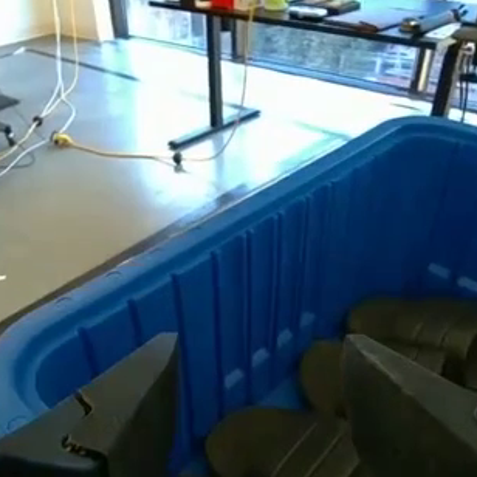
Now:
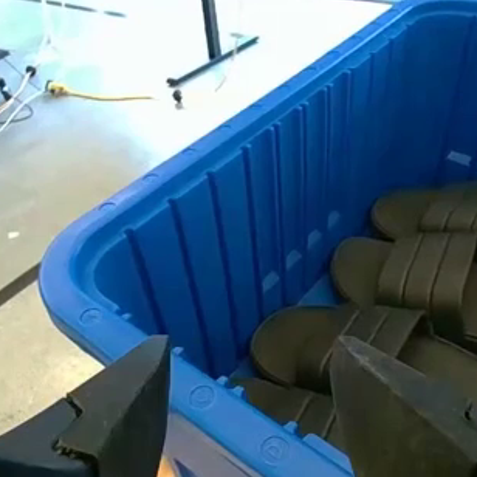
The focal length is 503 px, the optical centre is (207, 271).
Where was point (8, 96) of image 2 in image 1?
[13, 143]
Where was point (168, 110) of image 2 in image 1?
[166, 172]
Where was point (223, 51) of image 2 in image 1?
[225, 121]
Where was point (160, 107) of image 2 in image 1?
[159, 168]
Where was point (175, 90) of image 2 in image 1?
[176, 153]
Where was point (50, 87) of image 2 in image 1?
[54, 138]
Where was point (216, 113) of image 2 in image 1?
[212, 179]
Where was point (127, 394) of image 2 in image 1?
on the gripper
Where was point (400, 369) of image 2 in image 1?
on the gripper
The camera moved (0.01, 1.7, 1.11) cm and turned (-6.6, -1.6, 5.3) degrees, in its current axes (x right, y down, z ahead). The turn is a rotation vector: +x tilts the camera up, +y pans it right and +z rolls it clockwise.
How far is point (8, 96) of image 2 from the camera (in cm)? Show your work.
Match in image 1: (13, 143)
Lens distortion: small
Without the rotation = (13, 143) rotated by (6.6, 1.6, -5.3) degrees = (9, 100)
Disparity in y = 100 − 96 = 4 px, too small to triangulate
Estimated depth ≈ 304.1 cm
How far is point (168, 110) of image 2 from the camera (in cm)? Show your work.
Match in image 1: (166, 172)
Lens distortion: small
Without the rotation = (166, 172) rotated by (6.6, 1.6, -5.3) degrees = (167, 114)
Disparity in y = 114 − 110 = 4 px, too small to triangulate
Estimated depth ≈ 268.9 cm
